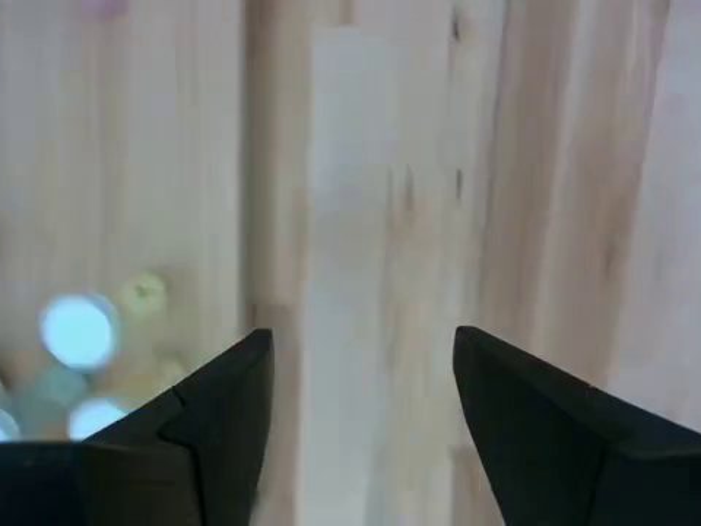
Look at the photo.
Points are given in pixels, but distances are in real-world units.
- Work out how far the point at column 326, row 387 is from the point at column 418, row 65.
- 18cm
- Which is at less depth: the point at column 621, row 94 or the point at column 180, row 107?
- the point at column 180, row 107
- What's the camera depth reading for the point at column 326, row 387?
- 28cm
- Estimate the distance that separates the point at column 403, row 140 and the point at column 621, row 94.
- 11cm
